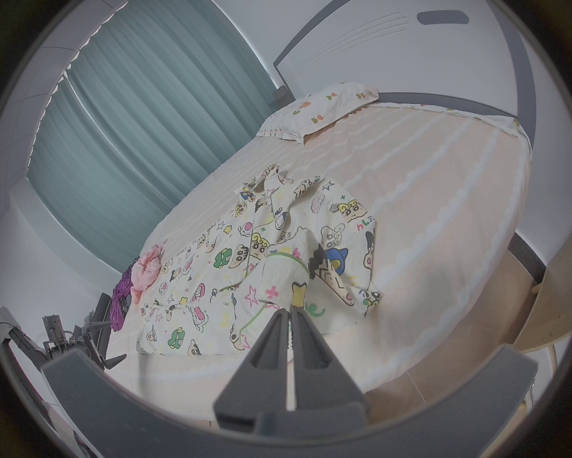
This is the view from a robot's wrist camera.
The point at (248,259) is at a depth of 246 millimeters.
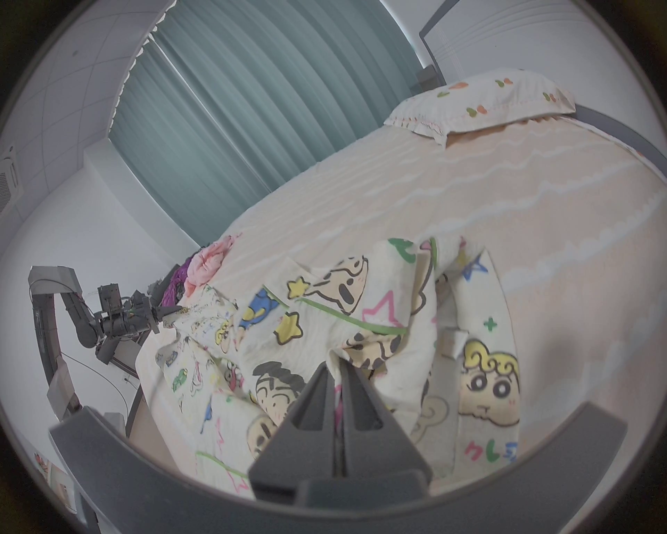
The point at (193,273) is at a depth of 577 millimeters.
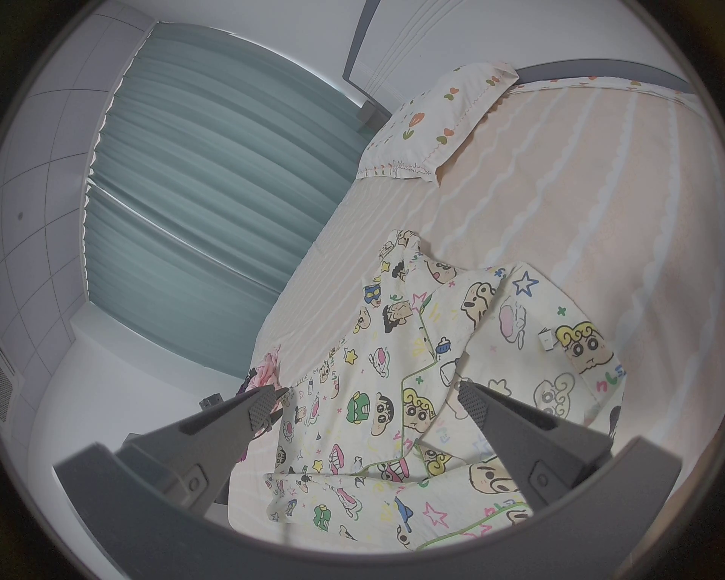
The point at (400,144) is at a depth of 410 millimeters.
